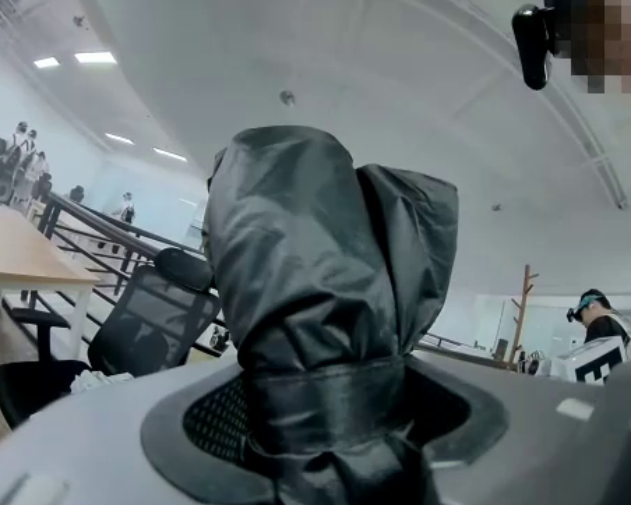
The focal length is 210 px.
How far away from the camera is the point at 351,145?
3.338 metres

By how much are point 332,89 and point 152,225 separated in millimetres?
5236

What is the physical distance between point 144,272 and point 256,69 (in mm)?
3001

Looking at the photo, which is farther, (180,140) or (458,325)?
(458,325)

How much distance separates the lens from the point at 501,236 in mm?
3592

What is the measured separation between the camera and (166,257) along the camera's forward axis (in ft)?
3.117

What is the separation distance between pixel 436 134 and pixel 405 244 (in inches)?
130.73

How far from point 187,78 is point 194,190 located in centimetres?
441.3

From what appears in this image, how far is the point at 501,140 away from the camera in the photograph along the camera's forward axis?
200.8 cm

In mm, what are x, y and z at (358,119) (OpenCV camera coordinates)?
(609, -1982, 2767)

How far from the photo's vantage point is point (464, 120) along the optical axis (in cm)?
206.4

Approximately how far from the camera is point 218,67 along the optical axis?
184.5cm

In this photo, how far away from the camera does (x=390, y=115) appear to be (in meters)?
2.490

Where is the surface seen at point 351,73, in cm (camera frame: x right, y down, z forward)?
(40.6, -220.8, 209.2)

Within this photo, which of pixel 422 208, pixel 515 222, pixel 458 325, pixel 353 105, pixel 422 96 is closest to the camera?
pixel 422 208

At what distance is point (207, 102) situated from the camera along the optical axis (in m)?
2.108

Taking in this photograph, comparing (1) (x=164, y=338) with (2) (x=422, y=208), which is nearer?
(2) (x=422, y=208)

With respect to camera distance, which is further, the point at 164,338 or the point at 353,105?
the point at 353,105

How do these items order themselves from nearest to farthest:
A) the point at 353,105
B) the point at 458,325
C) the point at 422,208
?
the point at 422,208
the point at 353,105
the point at 458,325

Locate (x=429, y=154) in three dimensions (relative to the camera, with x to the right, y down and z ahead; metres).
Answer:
(1.758, -1.547, 2.835)

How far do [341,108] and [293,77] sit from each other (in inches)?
31.03

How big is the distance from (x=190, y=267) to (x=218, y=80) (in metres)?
2.432

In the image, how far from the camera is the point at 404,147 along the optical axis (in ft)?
9.614
